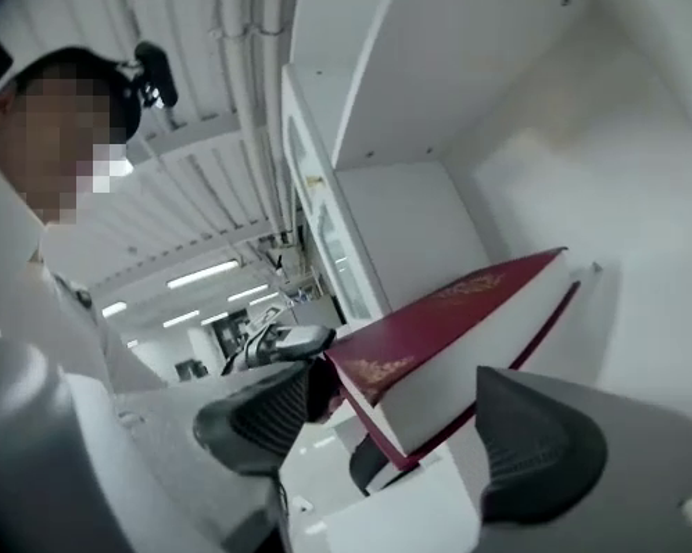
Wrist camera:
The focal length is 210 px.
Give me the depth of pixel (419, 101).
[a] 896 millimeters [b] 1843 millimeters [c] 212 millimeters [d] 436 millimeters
[c]
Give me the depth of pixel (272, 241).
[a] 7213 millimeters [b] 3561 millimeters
[b]
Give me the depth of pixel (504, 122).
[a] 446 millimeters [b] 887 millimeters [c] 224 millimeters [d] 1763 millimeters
[c]
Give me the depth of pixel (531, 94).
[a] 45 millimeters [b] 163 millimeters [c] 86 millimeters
[b]
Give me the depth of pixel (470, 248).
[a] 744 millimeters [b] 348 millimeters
[b]
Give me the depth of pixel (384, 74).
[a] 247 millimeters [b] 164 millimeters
[b]
